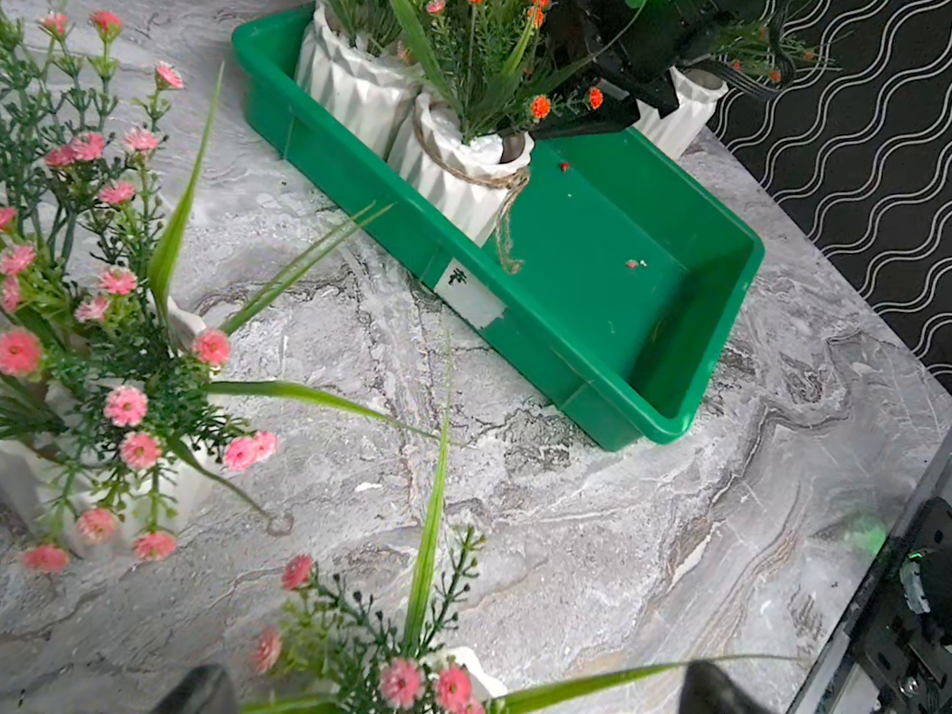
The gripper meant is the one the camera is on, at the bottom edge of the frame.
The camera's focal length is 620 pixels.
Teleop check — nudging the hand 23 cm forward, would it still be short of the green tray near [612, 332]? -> yes
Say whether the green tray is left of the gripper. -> no
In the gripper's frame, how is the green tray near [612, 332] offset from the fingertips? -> right by 11.9 cm / down by 11.7 cm / forward by 37.9 cm
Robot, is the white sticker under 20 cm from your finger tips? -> no
